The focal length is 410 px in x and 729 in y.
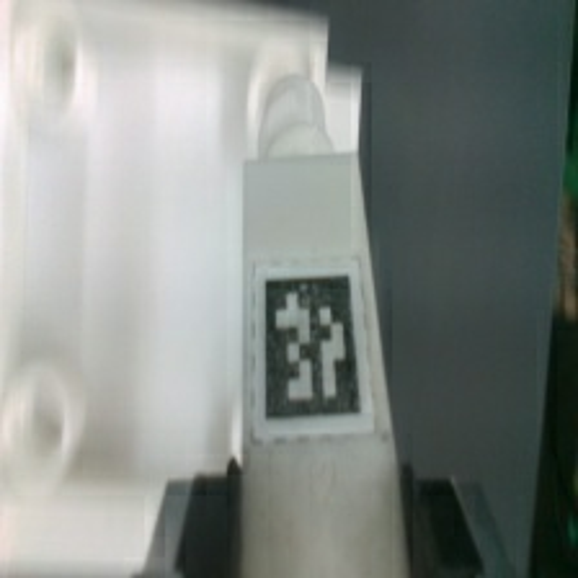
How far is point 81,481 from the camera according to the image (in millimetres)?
227

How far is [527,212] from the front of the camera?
27.6 cm

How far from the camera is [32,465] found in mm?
223

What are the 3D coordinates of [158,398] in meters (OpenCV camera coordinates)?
(-0.077, 0.037, 0.234)

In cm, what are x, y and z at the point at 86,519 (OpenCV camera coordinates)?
(-10.8, 6.9, 21.4)

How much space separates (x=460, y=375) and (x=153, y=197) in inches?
8.03

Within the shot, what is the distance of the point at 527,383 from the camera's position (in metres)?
0.28

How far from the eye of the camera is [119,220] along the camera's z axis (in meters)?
0.23

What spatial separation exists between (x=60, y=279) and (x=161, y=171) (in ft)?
0.21

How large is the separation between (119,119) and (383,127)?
15.6 cm

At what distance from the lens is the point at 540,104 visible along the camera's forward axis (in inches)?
10.82

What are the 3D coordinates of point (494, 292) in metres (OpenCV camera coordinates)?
(0.134, 0.003, 0.273)

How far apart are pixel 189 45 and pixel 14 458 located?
0.16 m

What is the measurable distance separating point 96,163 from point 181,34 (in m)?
0.06

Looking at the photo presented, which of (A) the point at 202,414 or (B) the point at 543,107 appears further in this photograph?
(B) the point at 543,107

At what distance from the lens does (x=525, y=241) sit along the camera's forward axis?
0.28 metres

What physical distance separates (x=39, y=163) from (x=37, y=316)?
47mm

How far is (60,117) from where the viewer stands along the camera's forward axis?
22.3 cm

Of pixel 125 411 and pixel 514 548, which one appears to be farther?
pixel 514 548

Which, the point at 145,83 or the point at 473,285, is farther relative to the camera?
the point at 473,285

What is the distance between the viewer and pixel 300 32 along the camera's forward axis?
244mm
